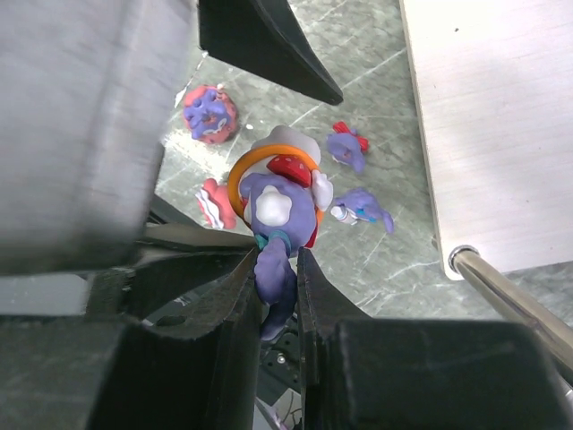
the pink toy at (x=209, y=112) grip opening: 0.06 m
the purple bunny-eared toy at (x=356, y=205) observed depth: 0.36 m
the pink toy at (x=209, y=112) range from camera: 0.34 m
